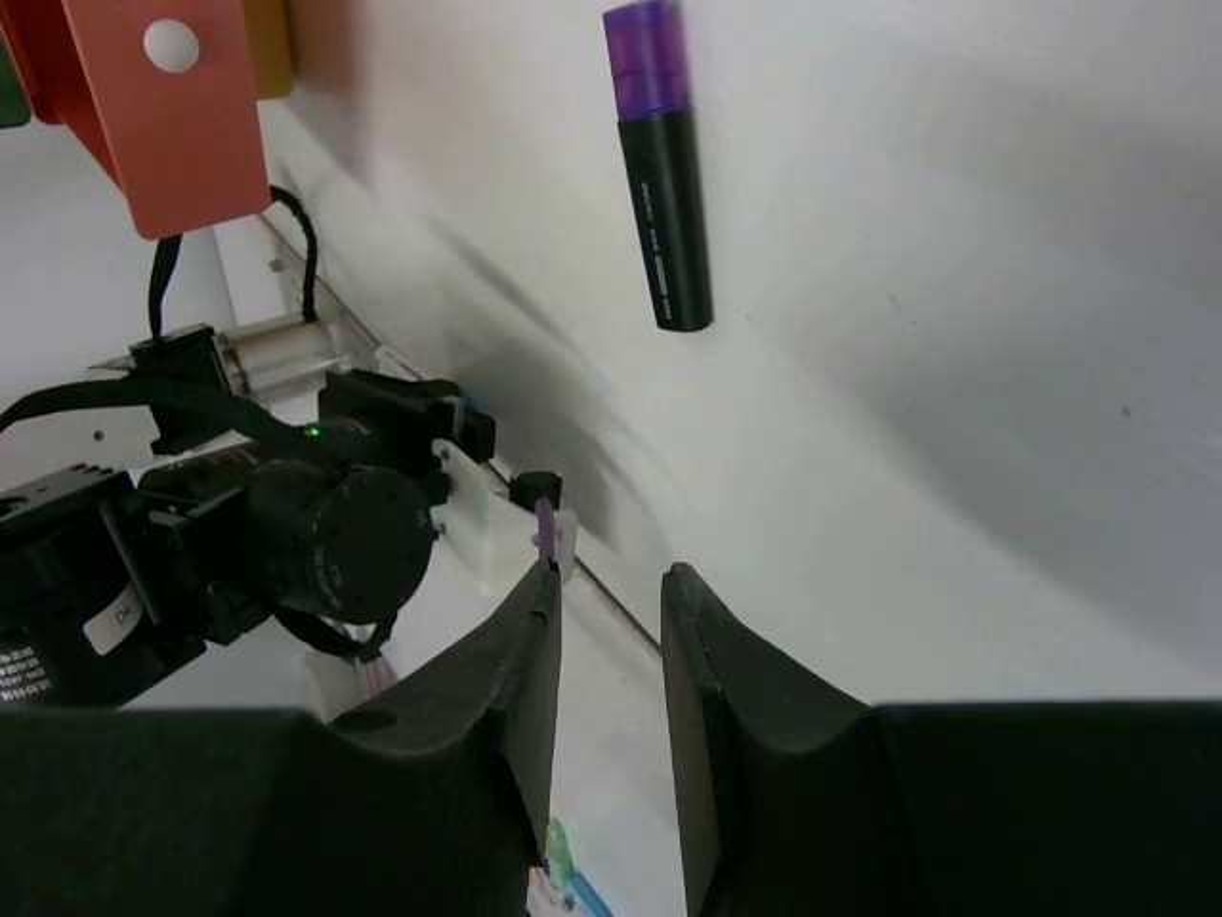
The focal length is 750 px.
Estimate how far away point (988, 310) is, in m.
0.190
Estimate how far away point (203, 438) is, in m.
0.509
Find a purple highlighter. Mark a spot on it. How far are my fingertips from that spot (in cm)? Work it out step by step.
Where the fingertips would meet: at (610, 577), depth ≈ 14.9 cm
Purple highlighter: at (642, 29), depth ≈ 23.0 cm
Forward = object depth − fingertip depth = 23.0 − 14.9 = 8.1 cm
Right of the fingertips ≈ 0.8 cm
Down from the fingertips ≈ -15.7 cm
Straight-line distance = √(forward² + right² + down²) = √(8.1² + 0.8² + (-15.7)²) = 17.7 cm
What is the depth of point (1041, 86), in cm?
16.3
